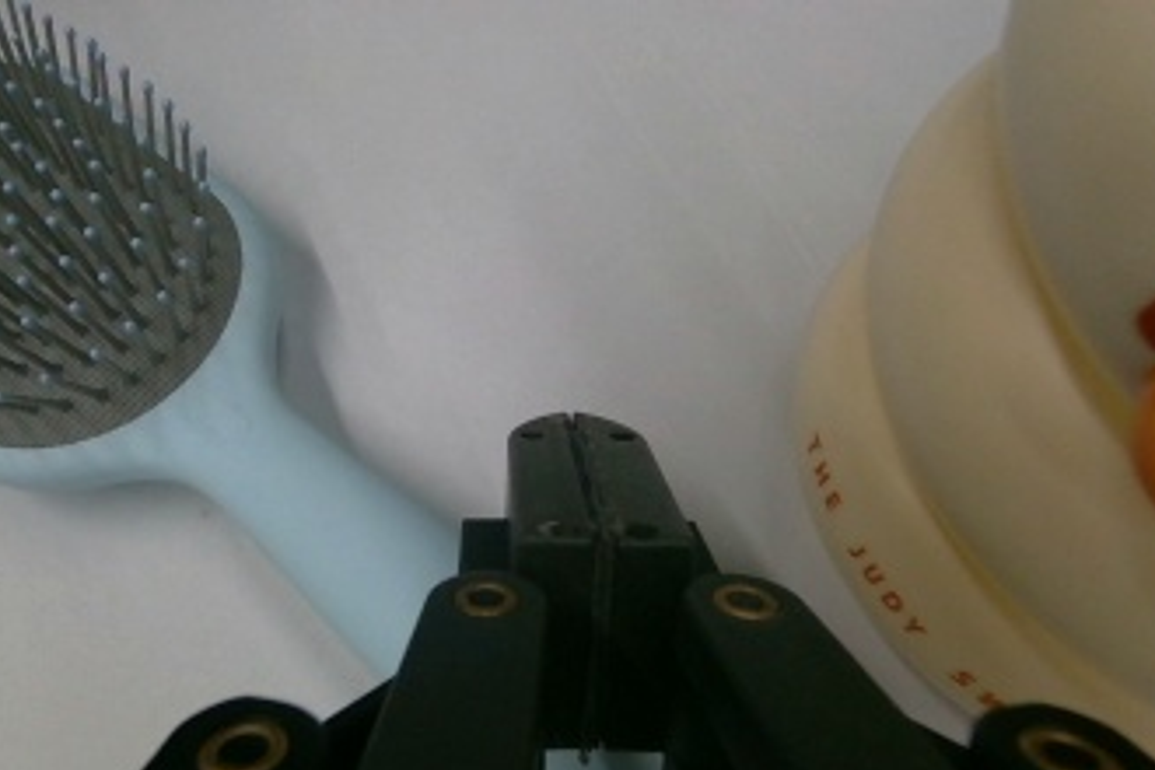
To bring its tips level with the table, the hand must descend 3cm.
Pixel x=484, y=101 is 0cm above the table.
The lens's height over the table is 13cm.
